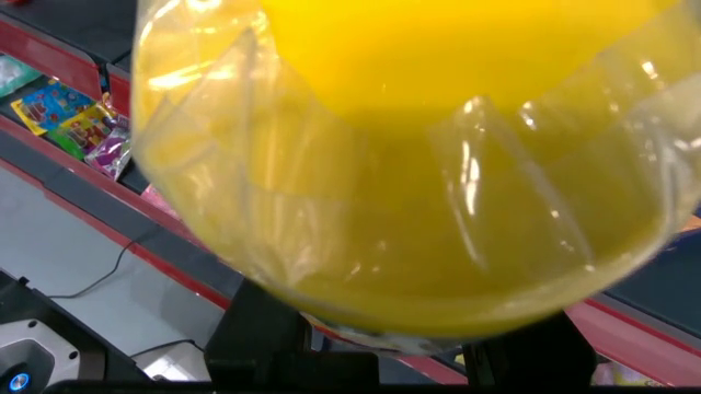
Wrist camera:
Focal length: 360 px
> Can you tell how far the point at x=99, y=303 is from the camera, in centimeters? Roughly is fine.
The point at x=99, y=303 is at a depth of 110 centimeters.
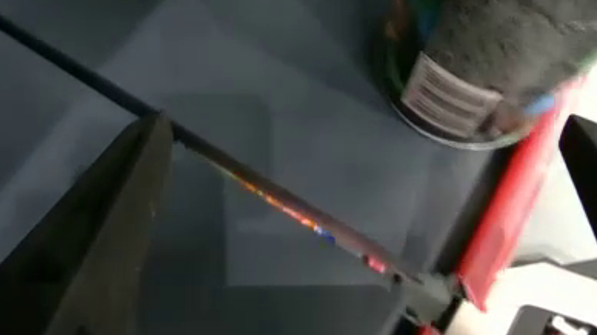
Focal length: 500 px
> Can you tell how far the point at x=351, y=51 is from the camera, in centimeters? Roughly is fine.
The point at x=351, y=51 is at a depth of 19 centimeters.
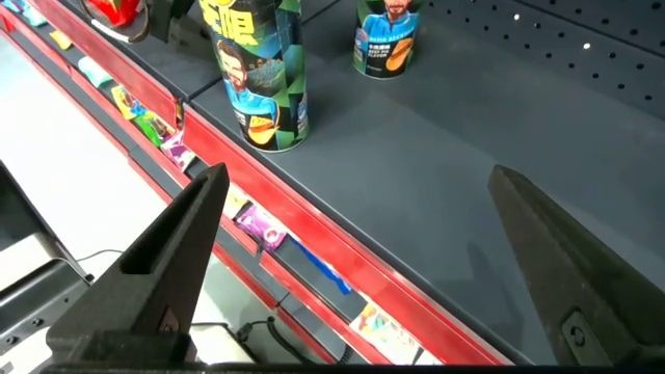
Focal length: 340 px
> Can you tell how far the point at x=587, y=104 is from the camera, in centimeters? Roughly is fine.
The point at x=587, y=104 is at a depth of 35 centimeters.
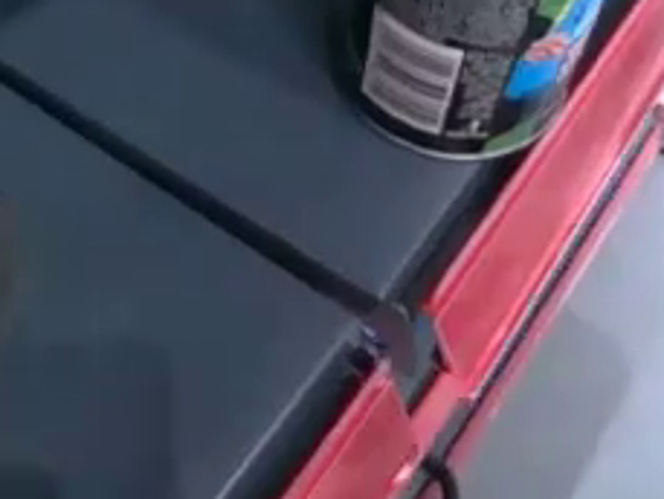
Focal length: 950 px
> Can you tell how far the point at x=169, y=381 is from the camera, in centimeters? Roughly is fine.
The point at x=169, y=381 is at a depth of 23 centimeters.
